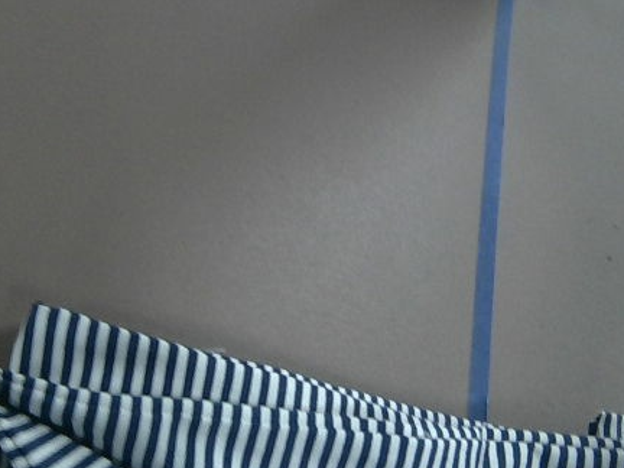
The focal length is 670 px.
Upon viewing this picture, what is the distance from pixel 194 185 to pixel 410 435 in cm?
12.4

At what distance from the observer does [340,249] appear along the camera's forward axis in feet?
0.909

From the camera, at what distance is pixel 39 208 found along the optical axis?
0.756 ft

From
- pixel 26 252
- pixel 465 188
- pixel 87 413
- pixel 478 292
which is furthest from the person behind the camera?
pixel 465 188

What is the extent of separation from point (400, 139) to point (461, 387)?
4.52 inches

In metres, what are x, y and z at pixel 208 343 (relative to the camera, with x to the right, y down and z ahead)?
(-0.037, 0.039, 0.238)

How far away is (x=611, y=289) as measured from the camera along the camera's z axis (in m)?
0.338

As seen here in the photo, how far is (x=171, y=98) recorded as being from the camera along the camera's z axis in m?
0.270

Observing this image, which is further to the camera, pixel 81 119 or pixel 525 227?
pixel 525 227

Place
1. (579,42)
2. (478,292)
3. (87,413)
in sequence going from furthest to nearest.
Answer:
(579,42)
(478,292)
(87,413)

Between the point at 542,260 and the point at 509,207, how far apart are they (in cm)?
3.0

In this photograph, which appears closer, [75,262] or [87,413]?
[87,413]

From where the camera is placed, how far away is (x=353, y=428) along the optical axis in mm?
233

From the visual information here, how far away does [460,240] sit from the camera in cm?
30.7

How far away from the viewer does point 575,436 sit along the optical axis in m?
0.277

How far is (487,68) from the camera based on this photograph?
35.9 cm

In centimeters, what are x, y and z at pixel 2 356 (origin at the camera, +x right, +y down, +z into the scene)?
(-9.9, 3.9, 20.8)

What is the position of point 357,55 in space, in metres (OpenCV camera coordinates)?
(0.021, -0.084, 0.323)

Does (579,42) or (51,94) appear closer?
(51,94)

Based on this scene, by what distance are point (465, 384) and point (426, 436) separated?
4.0cm

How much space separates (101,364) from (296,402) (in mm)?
66

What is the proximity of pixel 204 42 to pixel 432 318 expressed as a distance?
0.498ft

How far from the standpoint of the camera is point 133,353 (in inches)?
8.29
